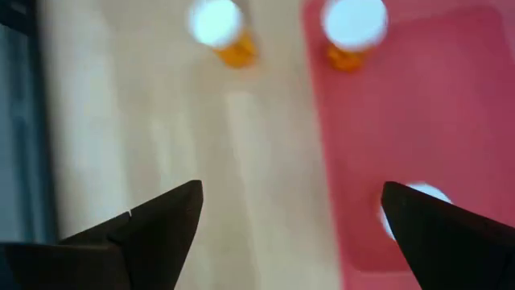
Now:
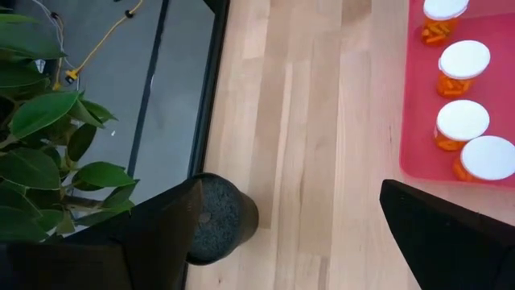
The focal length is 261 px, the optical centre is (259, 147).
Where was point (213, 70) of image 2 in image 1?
[43, 145]
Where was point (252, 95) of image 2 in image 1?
[113, 176]
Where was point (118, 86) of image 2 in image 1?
out of view
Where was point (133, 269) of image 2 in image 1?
on the gripper
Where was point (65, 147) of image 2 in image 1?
out of view
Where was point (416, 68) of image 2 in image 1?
[329, 106]
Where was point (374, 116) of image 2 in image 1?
[290, 186]
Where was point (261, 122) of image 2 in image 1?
hidden
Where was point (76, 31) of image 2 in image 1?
out of view
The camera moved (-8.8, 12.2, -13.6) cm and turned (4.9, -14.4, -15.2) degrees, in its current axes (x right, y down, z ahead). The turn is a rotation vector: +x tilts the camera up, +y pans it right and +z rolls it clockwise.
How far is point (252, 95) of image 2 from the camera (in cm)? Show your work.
Match in image 1: (113, 176)
Lens distortion: small
Corrected for the turn = (113, 176) rotated by (-4.9, 14.4, 15.2) degrees = (184, 167)
Disparity in y = 167 - 95 = 72 px
Pixels from centre = 167 - 147 = 20 px
Depth = (focal length * move down - pixels from centre * move ahead) / disparity = (261 * 12.2 - 20 * (-13.6)) / 72 = (3184.2 - (-272)) / 72 = 3456.2 / 72 = 48.0 cm
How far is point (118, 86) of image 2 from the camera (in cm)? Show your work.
Match in image 1: out of view, so can't triangulate
Depth ≈ 210.1 cm
